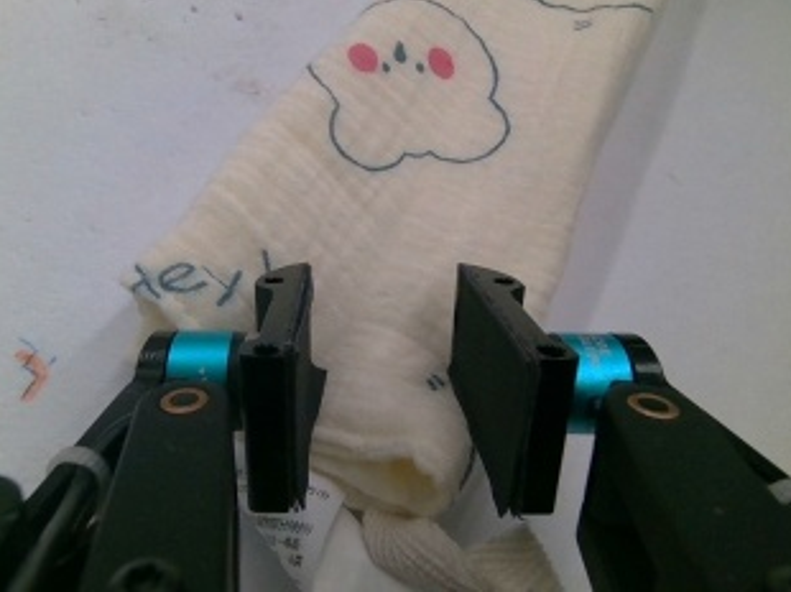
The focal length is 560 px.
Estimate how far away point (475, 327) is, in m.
0.089
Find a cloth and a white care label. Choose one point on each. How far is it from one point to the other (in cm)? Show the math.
Cloth: pixel (409, 167), depth ≈ 13.8 cm
White care label: pixel (294, 532), depth ≈ 8.5 cm
Gap across the image ≈ 7.2 cm
Depth gap = 13.8 - 8.5 = 5.3 cm
Total distance = sqrt(gap across the image^2 + depth gap^2) = sqrt(7.2^2 + 5.3^2) = 8.9 cm
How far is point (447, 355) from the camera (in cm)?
10.4
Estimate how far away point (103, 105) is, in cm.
14.8
